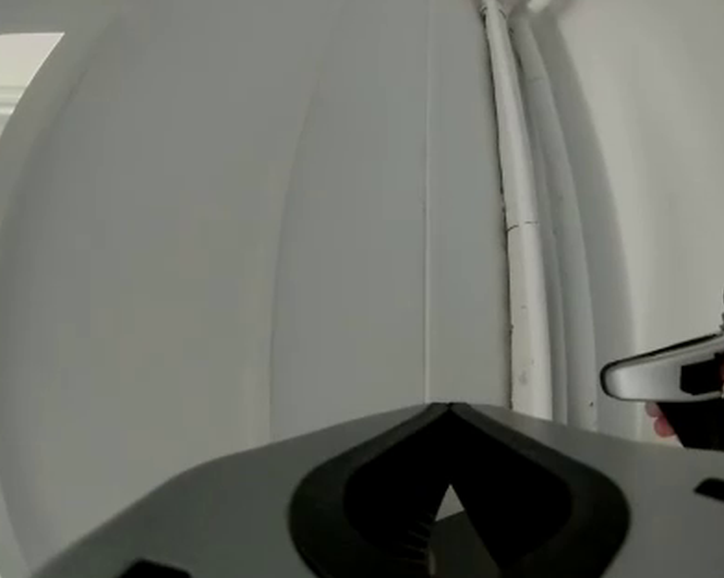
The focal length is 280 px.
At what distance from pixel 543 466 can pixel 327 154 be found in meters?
0.557

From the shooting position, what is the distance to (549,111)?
72.3 cm

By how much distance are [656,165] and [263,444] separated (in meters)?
1.295

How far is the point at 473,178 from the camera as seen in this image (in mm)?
629

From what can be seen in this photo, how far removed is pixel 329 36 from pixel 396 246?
538 millimetres

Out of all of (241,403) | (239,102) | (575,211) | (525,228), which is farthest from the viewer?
(575,211)

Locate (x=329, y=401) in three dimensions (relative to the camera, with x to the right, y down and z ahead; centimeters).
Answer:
(-5.8, 18.4, 45.7)

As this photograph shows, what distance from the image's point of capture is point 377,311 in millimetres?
505

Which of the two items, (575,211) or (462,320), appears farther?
(575,211)

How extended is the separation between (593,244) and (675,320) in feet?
1.234

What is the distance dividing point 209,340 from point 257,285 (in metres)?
0.108

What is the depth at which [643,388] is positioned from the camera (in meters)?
0.107

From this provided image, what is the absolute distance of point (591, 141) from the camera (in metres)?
0.752

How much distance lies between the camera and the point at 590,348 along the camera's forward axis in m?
0.561

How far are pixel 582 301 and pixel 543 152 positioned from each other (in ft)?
1.699

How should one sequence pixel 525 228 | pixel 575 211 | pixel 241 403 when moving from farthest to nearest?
pixel 575 211
pixel 525 228
pixel 241 403

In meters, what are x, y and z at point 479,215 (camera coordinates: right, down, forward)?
(0.277, -0.181, 0.616)

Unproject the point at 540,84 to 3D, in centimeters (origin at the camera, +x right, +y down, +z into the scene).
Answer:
(62.8, -80.0, 75.7)

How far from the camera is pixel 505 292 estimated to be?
61.2 centimetres

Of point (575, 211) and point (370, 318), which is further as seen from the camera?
point (575, 211)

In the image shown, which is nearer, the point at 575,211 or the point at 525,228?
the point at 525,228

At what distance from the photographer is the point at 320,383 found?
457 mm

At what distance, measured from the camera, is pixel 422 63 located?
0.625 meters
